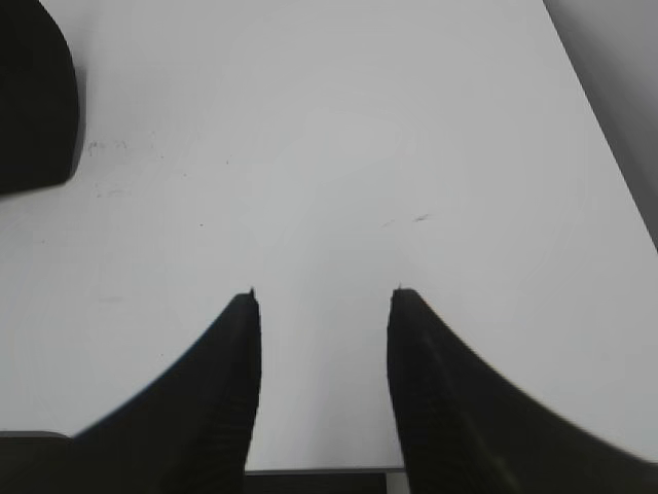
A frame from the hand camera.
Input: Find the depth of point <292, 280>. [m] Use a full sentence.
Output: Point <292, 280> appears at a camera distance of 0.336 m.
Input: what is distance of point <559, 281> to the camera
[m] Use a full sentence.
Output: The distance between the lens and point <559, 281> is 0.327 m.
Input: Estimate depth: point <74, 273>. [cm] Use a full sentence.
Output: Seen from the camera, point <74, 273> lies at a depth of 35.1 cm.
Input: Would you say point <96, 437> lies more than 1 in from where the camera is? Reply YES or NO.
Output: YES
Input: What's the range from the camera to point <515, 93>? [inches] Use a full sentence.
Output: In camera coordinates, point <515, 93> has a depth of 16.6 in.
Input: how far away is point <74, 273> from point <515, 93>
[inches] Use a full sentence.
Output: The Euclidean distance from point <515, 93> to point <74, 273> measures 14.4 in.
